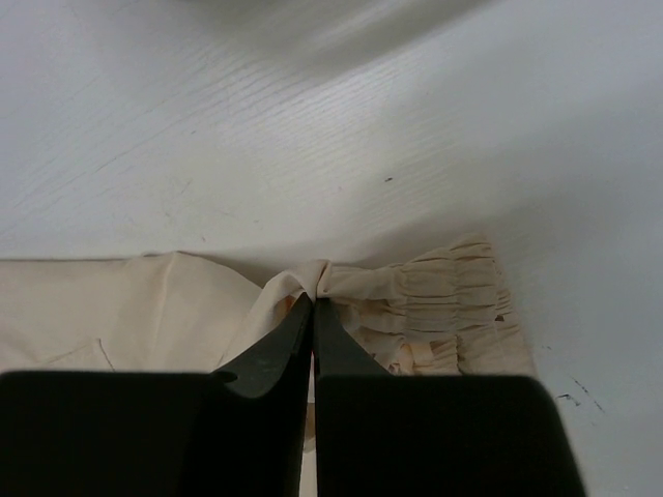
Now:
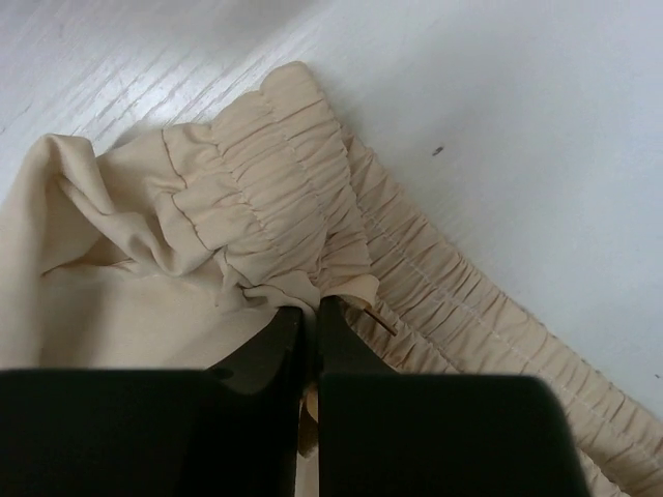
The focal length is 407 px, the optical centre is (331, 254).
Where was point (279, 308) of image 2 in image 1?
moved
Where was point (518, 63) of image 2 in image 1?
[446, 142]
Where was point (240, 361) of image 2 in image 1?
on the gripper
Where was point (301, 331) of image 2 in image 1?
on the gripper
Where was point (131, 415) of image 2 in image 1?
on the gripper
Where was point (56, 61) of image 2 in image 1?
[198, 75]
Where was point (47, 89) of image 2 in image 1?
[189, 87]
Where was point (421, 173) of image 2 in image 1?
[375, 189]
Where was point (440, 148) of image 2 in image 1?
[391, 178]
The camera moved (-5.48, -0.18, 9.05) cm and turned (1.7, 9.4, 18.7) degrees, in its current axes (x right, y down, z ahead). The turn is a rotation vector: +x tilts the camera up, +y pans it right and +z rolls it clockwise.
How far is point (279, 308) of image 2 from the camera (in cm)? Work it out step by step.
Same point in image 1: it moved, so can't triangulate
Estimated depth ≈ 12.6 cm
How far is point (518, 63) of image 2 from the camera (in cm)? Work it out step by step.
Same point in image 1: (446, 142)
Lens distortion: small
With the camera's turn undone = (446, 142) rotated by (-1.7, -9.4, -18.7) degrees = (339, 138)
Disparity in x = 339 - 518 = -179 px
Pixels from centre = 339 - 331 = 8 px
Depth = (focal length × move right - pixels from centre × move ahead) / disparity = (407 × (-5.48) - 8 × 9.05) / (-179) = (-2230.36 - 72.4) / (-179) = -2302.76 / (-179) = 12.9 cm
